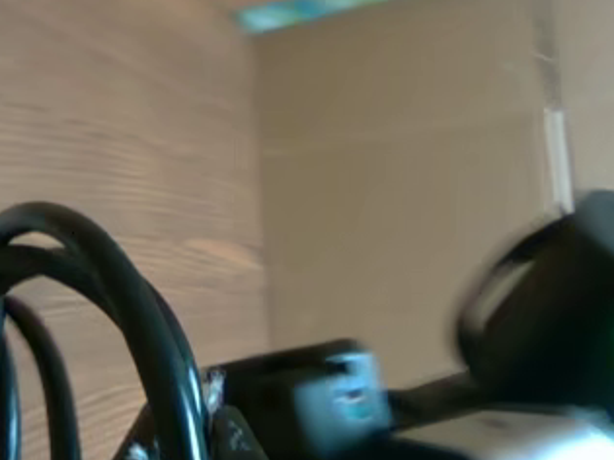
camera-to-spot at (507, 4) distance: 37 in
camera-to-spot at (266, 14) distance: 41 in
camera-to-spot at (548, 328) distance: 8 in
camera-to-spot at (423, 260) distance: 37 in
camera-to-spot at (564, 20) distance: 36 in
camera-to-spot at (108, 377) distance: 25 in
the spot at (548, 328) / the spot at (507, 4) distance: 33 in
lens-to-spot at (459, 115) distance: 37 in
